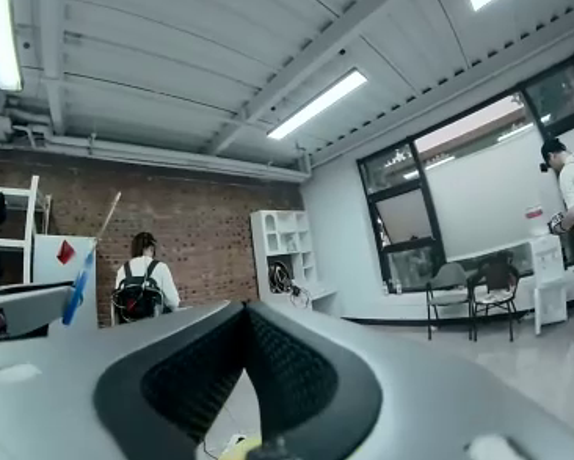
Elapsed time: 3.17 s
Q: Need to know if pixel (356, 209) is further from the camera than the brick wall at (163, 209).
A: Yes
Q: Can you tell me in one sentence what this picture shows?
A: A gripper's dark-edged jaws fill the foreground of a bright room with a brick wall, where a person wearing a black backpack has their back to the camera and another person stands at the right edge.
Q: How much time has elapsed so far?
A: 3.17 seconds
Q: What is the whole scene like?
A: It is an indoor room with a pale ribbed ceiling, long bright lights, a brick wall at the back and a white wall with dark-framed windows on the right. A person with a black backpack is near the brick wall, a white shelving unit stands in the corner, and chairs sit below the windows near another person at the right edge. Grey gripper parts with dark, textured inner surfaces take up the front of the view.
Q: Pixel (322, 132) is how far from the camera? Give it in m.
A: 3.20
